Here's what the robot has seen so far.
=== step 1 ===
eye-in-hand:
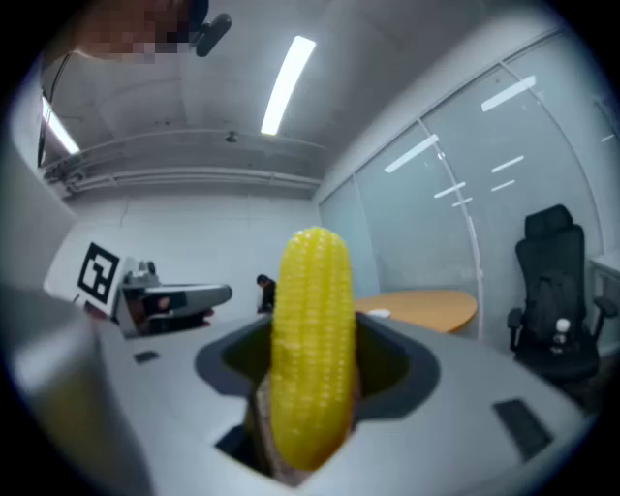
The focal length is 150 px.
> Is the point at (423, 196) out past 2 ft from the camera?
Yes
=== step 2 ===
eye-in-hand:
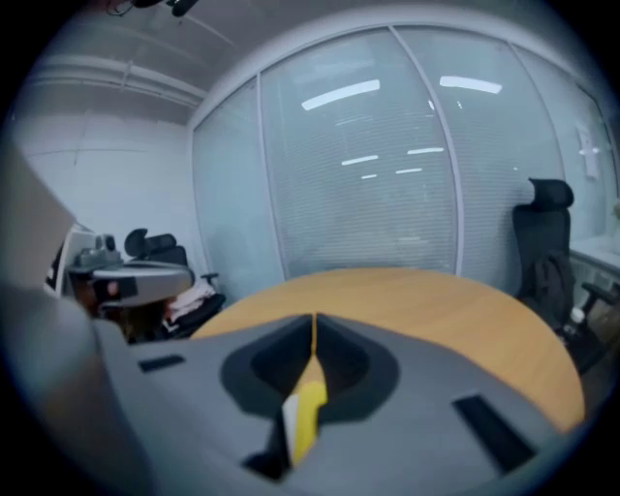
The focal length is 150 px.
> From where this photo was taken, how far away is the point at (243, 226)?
3.7 ft
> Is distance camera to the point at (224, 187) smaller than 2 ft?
No
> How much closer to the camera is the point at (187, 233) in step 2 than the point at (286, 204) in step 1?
5.0 ft
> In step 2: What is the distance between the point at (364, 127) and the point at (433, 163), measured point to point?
1.3 ft
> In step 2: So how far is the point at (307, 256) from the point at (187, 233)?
4.9 ft
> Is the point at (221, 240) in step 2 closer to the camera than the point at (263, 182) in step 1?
Yes
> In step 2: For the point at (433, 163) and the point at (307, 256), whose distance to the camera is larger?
The point at (307, 256)
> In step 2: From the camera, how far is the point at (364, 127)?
2.1 ft
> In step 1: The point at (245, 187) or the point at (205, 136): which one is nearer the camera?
The point at (205, 136)
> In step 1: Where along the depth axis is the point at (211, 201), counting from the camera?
7.7 ft
